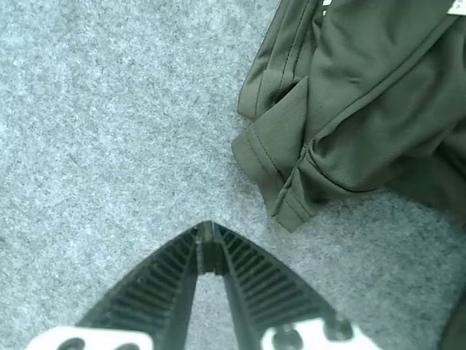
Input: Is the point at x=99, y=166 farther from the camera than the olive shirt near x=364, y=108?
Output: Yes.
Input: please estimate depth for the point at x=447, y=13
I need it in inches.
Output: 6.6 in.
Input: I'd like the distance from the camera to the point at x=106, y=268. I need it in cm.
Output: 23.6 cm.
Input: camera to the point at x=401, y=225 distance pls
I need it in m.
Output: 0.221 m.
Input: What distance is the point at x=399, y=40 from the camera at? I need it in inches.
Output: 6.8 in.
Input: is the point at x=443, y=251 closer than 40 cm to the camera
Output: Yes.
